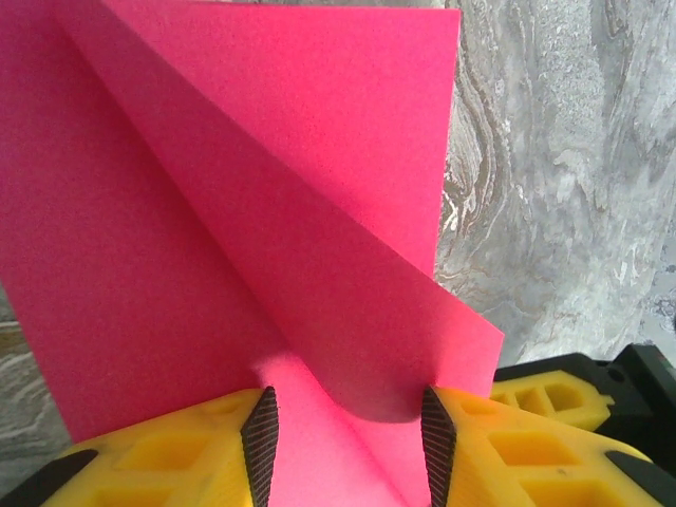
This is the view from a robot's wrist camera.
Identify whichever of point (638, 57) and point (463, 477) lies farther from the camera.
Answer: Point (638, 57).
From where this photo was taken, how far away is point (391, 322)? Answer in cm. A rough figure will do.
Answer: 9 cm.
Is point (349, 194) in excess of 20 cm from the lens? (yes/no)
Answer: No.
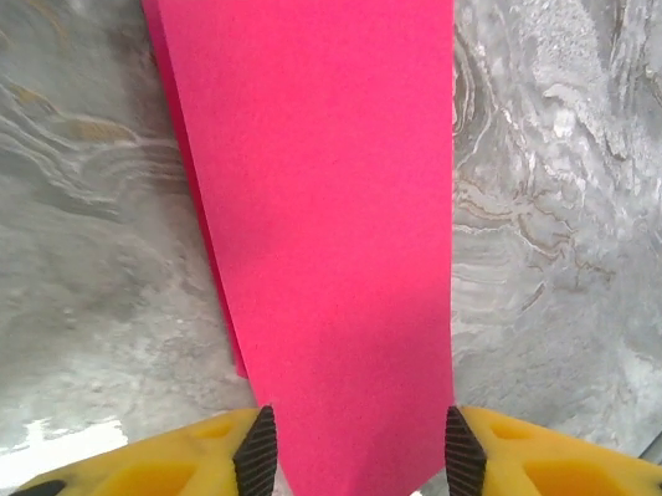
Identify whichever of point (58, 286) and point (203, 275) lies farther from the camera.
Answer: Point (203, 275).
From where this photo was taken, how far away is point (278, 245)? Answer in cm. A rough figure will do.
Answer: 14 cm.
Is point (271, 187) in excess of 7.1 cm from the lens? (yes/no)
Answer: Yes.
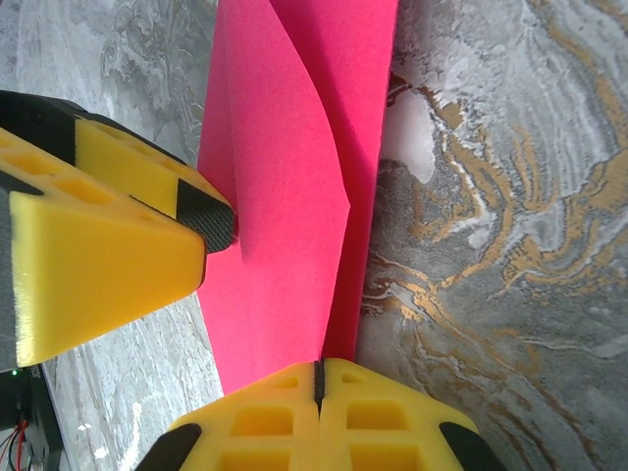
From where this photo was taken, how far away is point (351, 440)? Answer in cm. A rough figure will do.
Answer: 6 cm.
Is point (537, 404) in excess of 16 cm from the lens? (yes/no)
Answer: No.
